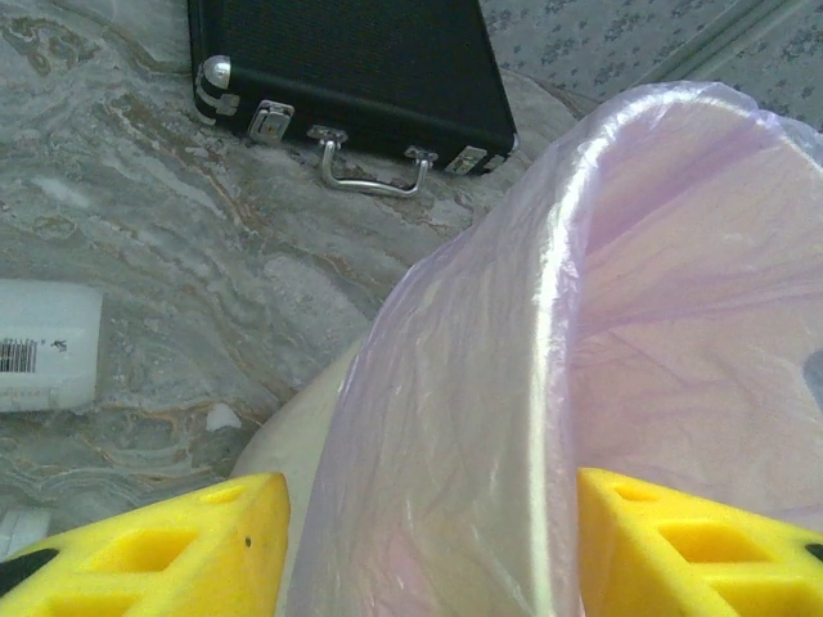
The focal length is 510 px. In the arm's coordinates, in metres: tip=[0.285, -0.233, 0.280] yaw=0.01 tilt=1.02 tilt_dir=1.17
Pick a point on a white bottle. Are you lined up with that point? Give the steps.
White bottle: pixel (46, 347)
Where the gripper would land if lowered straight down: (424, 499)
Error right in the image: about -0.085 m
Error up in the image: about 0.078 m
Image right, in the arm's axes = (cos(yaw), sin(yaw)) = (cos(0.01), sin(0.01)) = (1.000, 0.010)
Image up, in the arm's axes = (-sin(yaw), cos(yaw)) = (-0.010, 1.000)
Move = error right * image right + error up * image up = -0.085 * (1.000, 0.010) + 0.078 * (-0.010, 1.000) = (-0.086, 0.077) m
Target = tip + move = (0.285, -0.233) + (-0.086, 0.077) = (0.199, -0.156) m
Length of the move = sqrt((-0.086)^2 + 0.077^2) = 0.115 m
Lined up (within 0.02 m)? 0.115 >= 0.02, so no
